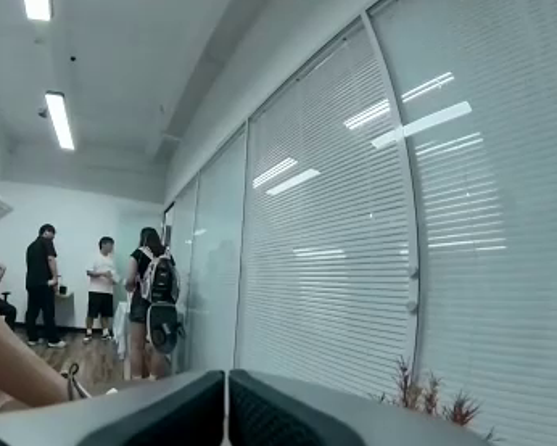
**closer one? the spot at x=108, y=81 / the spot at x=110, y=44**
spot at x=110, y=44

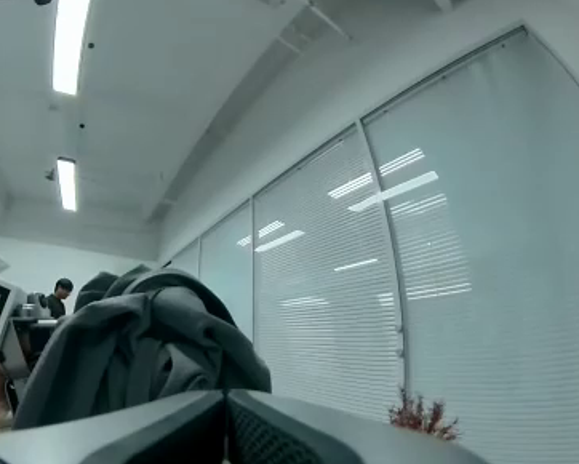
**closer one? the spot at x=143, y=101 / the spot at x=347, y=207**
spot at x=347, y=207

